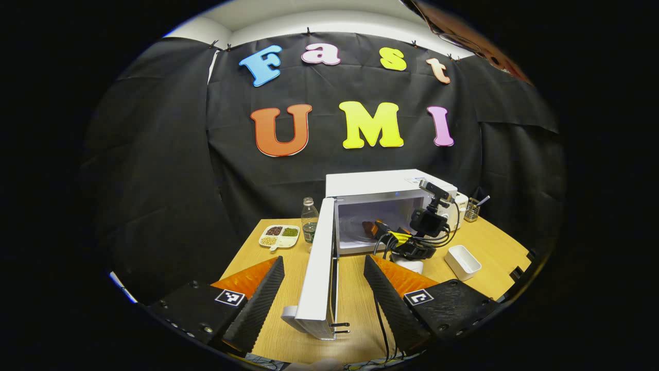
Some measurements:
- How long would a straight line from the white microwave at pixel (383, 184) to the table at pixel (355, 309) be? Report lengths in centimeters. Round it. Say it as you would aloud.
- forty-one centimetres
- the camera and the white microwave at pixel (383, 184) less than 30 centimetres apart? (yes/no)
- no
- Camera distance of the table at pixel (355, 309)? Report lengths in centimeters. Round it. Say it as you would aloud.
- twenty-nine centimetres
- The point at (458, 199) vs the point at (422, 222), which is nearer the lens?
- the point at (422, 222)
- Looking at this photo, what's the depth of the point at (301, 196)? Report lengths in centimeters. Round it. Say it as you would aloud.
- eighty-three centimetres
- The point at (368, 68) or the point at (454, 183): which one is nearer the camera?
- the point at (368, 68)
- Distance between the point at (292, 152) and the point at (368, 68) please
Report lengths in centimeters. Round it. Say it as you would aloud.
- seventy-four centimetres
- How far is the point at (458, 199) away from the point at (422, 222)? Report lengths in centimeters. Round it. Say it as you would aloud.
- thirty-six centimetres
